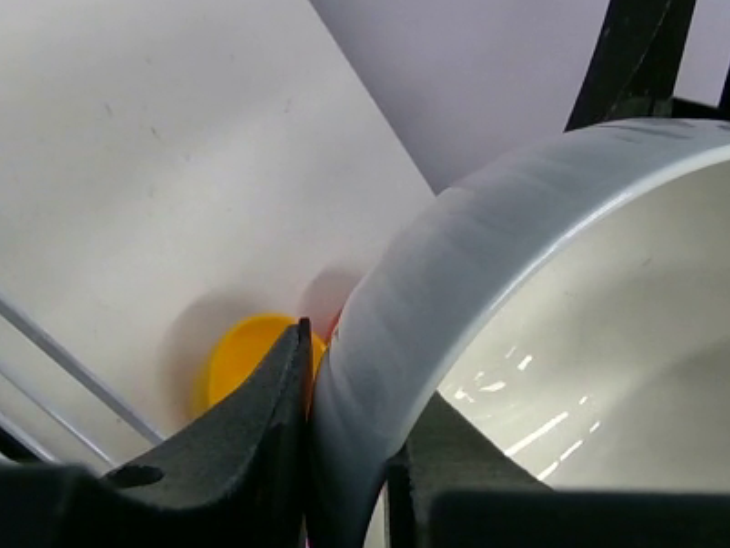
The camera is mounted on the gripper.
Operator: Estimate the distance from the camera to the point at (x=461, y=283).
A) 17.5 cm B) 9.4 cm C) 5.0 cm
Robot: B)
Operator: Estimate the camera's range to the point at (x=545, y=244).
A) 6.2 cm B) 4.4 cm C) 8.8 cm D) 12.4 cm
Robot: C)
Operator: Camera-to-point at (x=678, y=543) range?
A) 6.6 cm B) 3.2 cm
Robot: B)
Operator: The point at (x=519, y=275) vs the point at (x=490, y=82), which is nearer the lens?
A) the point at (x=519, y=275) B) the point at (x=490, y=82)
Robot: A)
